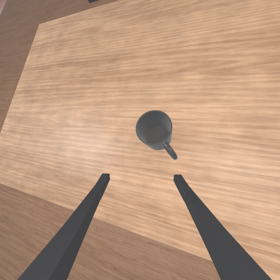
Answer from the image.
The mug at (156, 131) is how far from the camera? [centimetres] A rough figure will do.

28

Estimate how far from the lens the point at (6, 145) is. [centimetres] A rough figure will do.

44

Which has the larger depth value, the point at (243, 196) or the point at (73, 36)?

point at (73, 36)

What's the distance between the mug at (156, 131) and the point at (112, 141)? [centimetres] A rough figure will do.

13

